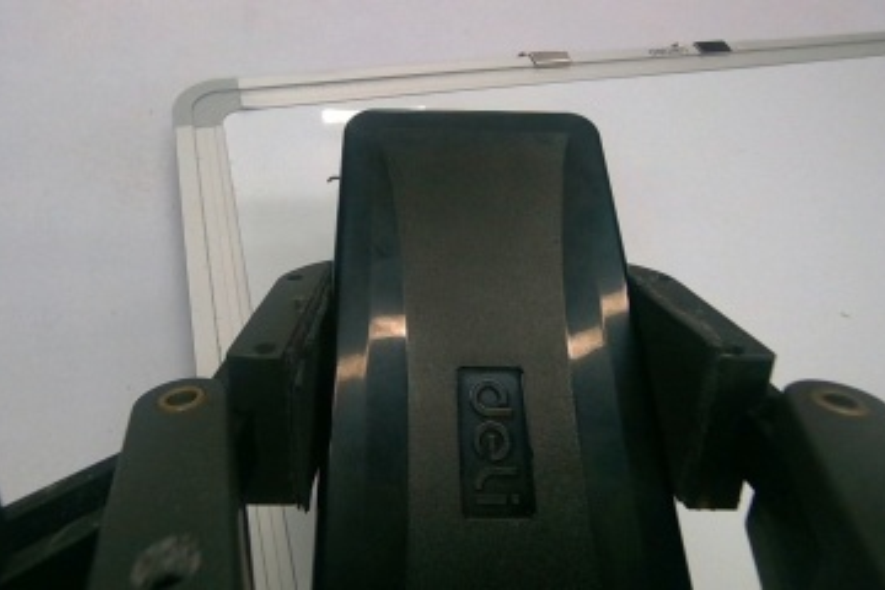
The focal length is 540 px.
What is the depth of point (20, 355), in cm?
15.4
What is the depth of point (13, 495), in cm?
13.5
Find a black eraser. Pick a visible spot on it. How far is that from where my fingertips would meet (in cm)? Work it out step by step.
Where the fingertips would meet: pixel (463, 304), depth ≈ 11.2 cm
Black eraser: pixel (485, 369), depth ≈ 8.1 cm
Ahead = object depth − fingertip depth = 8.1 − 11.2 = -3.1 cm
Right of the fingertips ≈ 0.1 cm
Down from the fingertips ≈ 0.9 cm
Distance = √(ahead² + right² + down²) = √((-3.1)² + 0.1² + 0.9²) = 3.2 cm
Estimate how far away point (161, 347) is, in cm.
16.0
